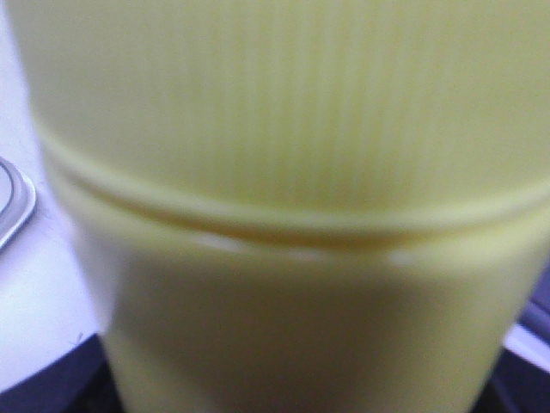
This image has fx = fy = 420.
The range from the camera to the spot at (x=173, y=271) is 6 centimeters.
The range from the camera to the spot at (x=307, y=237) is 10 centimeters.
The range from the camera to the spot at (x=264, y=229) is 10 centimeters.
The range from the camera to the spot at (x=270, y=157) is 10 centimeters.
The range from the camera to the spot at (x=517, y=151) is 12 centimeters.
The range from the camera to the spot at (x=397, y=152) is 10 centimeters.
